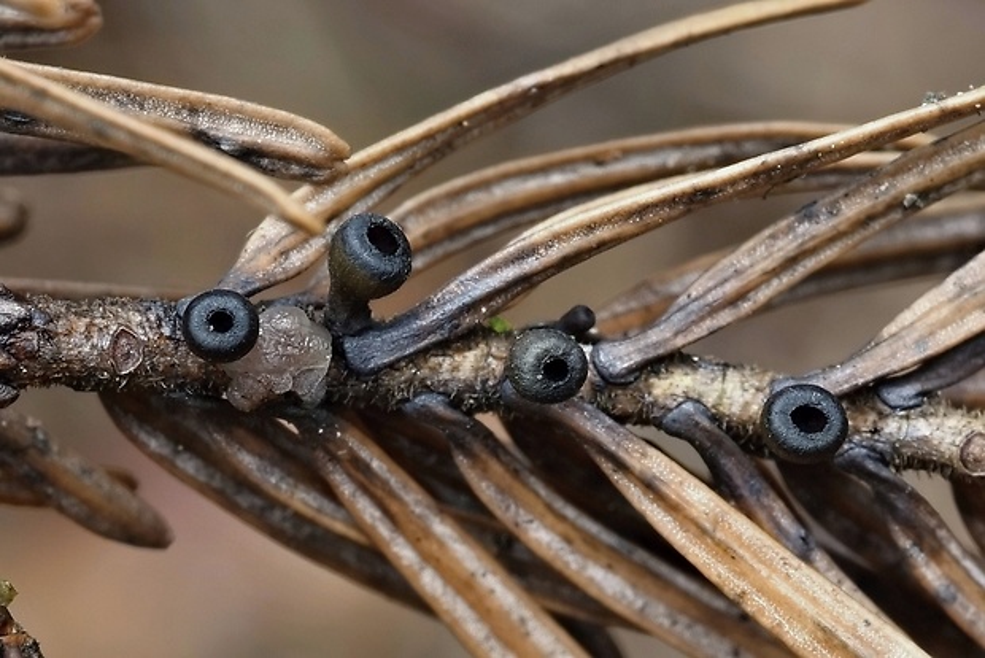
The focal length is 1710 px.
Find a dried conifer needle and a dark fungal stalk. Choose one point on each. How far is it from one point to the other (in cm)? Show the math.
Dried conifer needle: at (210, 123), depth ≈ 4.9 cm
Dark fungal stalk: at (364, 269), depth ≈ 4.8 cm
Gap in the image plane ≈ 0.6 cm
Depth gap = 4.9 − 4.8 = 0.1 cm
Straight-line distance = √(gap in the image plane² + depth gap²) = √(0.6² + 0.1²) = 0.6 cm
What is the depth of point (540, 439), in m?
0.06
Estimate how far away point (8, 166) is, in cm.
5.5
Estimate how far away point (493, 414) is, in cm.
5.4
